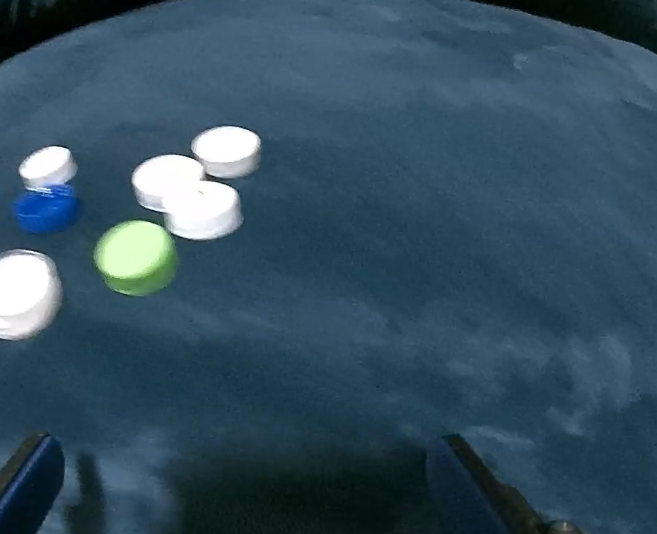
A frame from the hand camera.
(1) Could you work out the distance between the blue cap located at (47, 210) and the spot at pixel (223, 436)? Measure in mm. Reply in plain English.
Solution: Just about 137mm.
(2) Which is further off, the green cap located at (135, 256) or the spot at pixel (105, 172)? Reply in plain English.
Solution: I'd go with the spot at pixel (105, 172).
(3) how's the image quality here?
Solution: a bit soft and grainy, with the whites blown out
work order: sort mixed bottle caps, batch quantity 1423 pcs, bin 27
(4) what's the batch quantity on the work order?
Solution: 1423 pcs
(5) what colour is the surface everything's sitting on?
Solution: it's a dark, mottled blue.
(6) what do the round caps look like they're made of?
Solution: plastic
